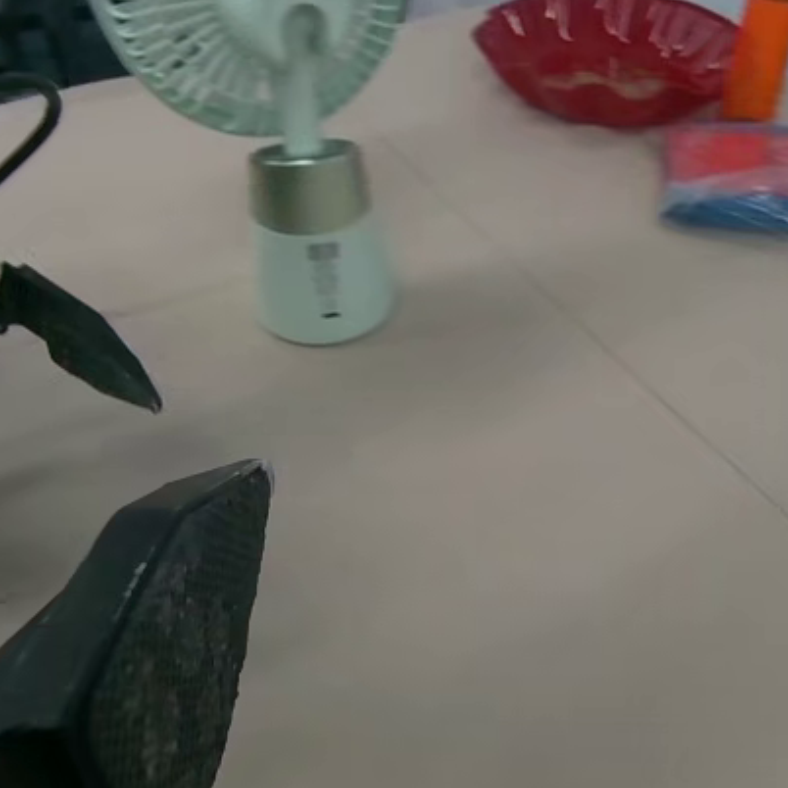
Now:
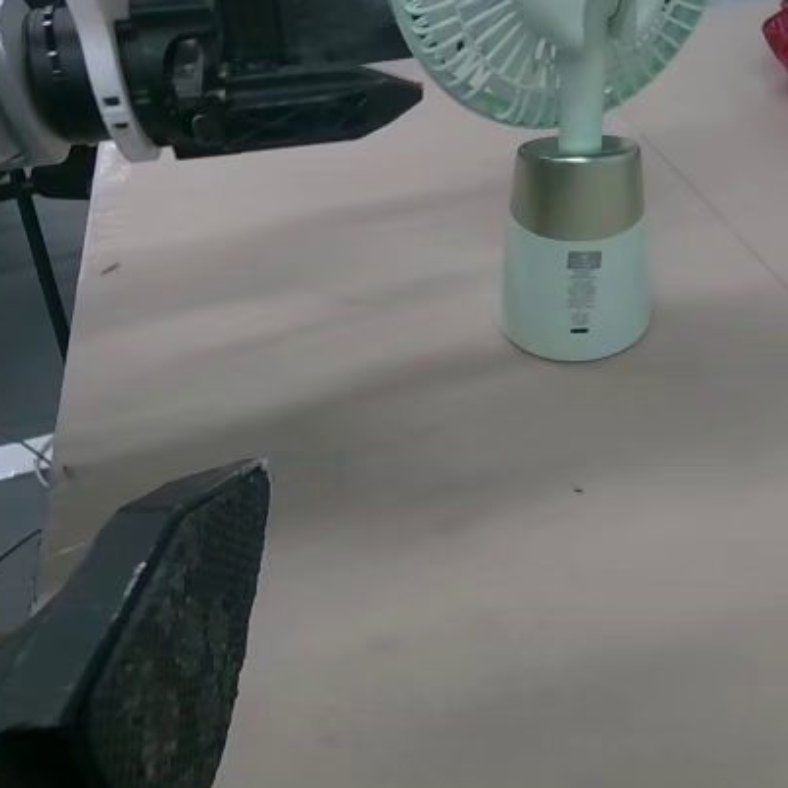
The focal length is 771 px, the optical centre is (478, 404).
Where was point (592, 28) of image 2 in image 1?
[294, 47]
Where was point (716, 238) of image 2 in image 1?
[448, 223]
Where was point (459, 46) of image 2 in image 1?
[176, 65]
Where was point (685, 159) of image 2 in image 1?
[416, 157]
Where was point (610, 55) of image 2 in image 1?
[316, 70]
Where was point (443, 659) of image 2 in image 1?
hidden
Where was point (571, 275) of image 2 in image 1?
[314, 266]
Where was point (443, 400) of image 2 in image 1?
[212, 394]
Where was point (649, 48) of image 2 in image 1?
[353, 61]
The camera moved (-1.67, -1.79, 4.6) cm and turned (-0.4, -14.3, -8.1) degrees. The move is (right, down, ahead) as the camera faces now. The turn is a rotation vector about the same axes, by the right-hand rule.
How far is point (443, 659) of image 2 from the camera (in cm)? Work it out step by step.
Same point in image 1: hidden, so can't triangulate
Estimated depth ≈ 27.2 cm
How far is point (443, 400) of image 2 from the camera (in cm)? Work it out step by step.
Same point in image 1: (212, 394)
Lens distortion: small
With the camera's turn undone = (212, 394) rotated by (0.4, 14.3, 8.1) degrees = (418, 367)
Parallax in y = 367 − 400 = -33 px
Pixels from centre = 367 − 404 = -37 px
Depth = (focal length × move down − pixels from centre × move ahead) ÷ parallax = (771 × (-1.79) − (-37) × 4.6) ÷ (-33) = (-1380.09 − (-170.2)) ÷ (-33) = -1209.89 ÷ (-33) = 36.7 cm
